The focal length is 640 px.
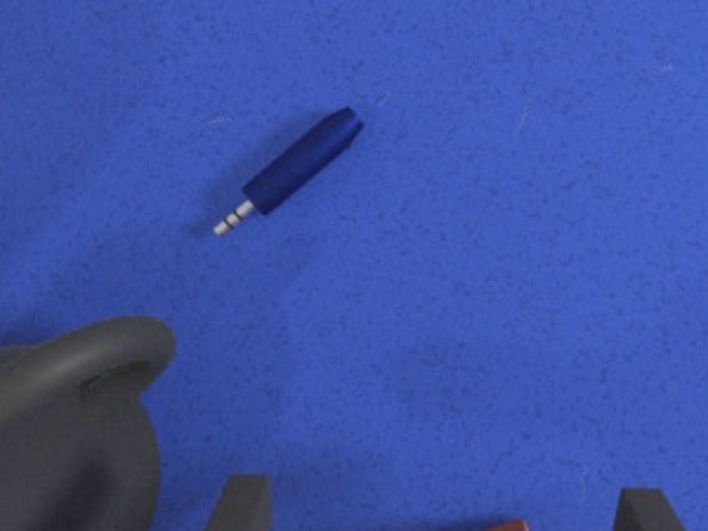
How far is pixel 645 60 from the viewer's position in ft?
0.551

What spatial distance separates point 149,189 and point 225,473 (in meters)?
0.085

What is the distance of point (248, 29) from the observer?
0.190m

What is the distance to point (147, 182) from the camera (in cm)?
19.3

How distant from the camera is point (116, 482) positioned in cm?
16.5

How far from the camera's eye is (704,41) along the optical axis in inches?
6.50

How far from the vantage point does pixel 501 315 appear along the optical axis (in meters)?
0.171

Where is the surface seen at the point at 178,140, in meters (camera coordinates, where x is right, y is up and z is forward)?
(-0.051, 0.037, 0.192)

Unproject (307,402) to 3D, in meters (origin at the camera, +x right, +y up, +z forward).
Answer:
(-0.013, -0.039, 0.180)

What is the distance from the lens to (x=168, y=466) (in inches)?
7.36

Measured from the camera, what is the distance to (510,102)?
0.174m

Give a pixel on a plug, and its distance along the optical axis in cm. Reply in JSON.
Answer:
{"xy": [296, 166], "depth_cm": 17.4}
